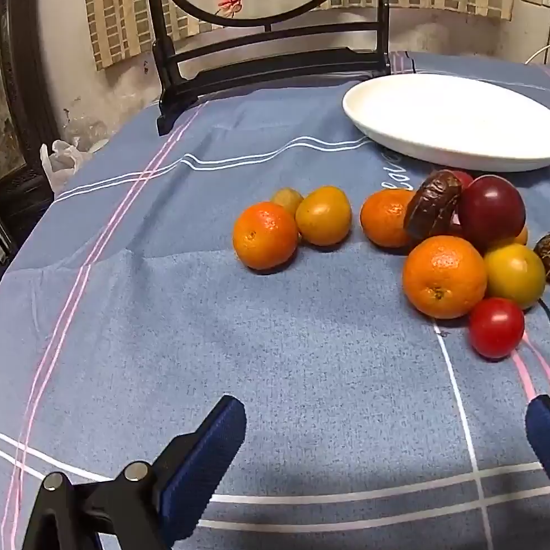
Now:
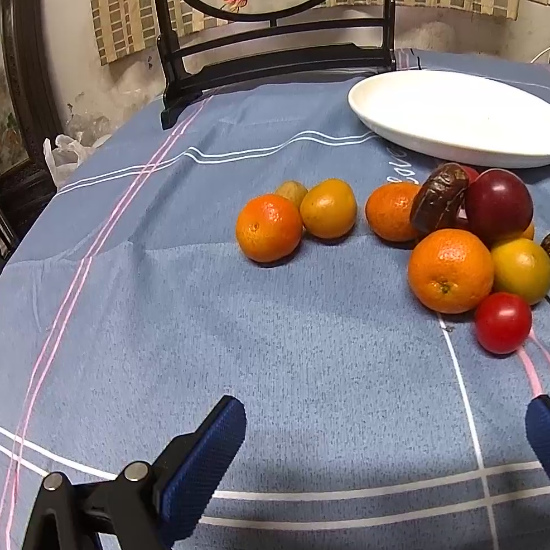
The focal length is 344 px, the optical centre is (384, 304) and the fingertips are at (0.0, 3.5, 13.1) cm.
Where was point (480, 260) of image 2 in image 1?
[473, 266]
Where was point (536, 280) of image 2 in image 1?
[529, 284]
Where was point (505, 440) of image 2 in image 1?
[499, 442]
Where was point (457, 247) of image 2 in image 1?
[449, 254]
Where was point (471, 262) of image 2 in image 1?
[464, 268]
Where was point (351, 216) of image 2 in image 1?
[346, 223]
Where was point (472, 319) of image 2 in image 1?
[466, 324]
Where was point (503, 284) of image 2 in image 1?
[496, 289]
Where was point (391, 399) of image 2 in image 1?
[386, 404]
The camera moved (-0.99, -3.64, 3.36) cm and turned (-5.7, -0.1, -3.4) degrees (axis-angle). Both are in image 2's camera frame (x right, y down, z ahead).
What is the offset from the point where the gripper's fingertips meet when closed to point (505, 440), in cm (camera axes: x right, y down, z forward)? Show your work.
In image 1: (499, 442)
Lens distortion: too large to triangulate
Depth ≈ 14.4 cm
Right of the camera ≈ 5.6 cm
Down from the camera ≈ 6.3 cm
Offset = (right, down, depth) − fingertips = (5.6, 6.3, 14.4) − (0.0, 3.5, 13.1) = (5.6, 2.8, 1.3) cm
If I closed now, would that point be between the fingertips? no
